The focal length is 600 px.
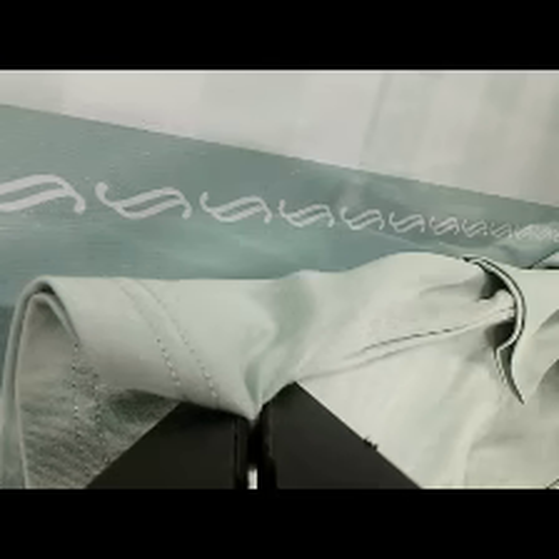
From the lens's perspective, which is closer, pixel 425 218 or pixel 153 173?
pixel 153 173

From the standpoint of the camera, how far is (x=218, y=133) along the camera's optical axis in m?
0.173

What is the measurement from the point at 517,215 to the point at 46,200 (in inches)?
11.37

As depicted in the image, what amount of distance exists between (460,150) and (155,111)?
16.8cm

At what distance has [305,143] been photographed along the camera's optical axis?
200mm

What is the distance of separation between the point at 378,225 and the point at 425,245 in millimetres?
47

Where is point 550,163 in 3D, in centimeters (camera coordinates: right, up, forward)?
(17.1, 7.4, 35.3)

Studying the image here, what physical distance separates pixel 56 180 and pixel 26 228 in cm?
1.3

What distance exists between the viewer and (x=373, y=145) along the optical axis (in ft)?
0.743

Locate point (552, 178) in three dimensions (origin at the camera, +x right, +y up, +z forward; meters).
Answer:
(0.178, 0.067, 0.365)

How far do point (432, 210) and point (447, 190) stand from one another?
0.50 inches

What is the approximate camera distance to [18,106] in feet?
0.433

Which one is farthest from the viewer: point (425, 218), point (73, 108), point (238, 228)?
point (425, 218)

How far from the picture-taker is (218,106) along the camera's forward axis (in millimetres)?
169

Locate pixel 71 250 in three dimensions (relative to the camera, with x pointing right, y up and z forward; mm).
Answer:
(-48, 10, 153)

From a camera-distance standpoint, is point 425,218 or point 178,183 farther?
point 425,218

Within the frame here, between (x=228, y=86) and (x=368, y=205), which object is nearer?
(x=228, y=86)

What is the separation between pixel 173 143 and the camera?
164mm

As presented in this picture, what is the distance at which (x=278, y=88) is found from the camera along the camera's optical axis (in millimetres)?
182

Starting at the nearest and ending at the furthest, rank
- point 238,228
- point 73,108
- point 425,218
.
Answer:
point 73,108 < point 238,228 < point 425,218

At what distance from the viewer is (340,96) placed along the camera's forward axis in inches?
8.00

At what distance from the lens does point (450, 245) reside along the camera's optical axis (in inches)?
11.94

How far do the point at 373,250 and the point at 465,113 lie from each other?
0.076m
